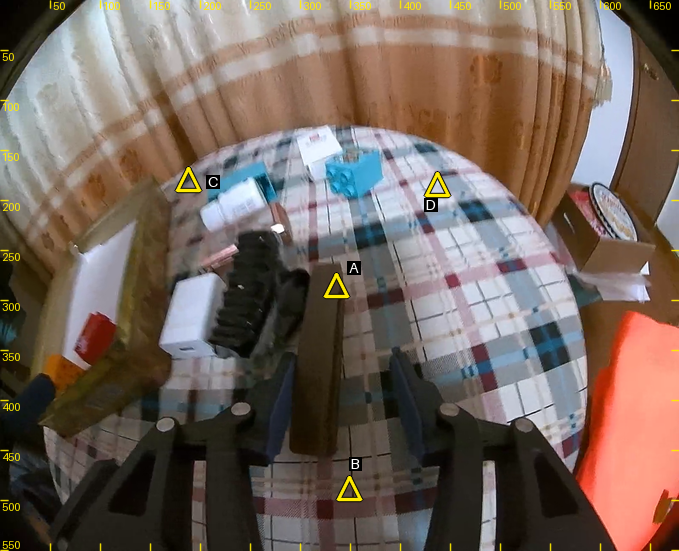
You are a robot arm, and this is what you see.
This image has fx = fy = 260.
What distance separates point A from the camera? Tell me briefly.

That's 13.5 centimeters.

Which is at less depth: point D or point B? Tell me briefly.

Point B is closest.

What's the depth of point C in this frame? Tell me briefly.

It's 32.5 centimeters away.

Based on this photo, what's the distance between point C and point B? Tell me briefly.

They're about 42.6 centimeters apart.

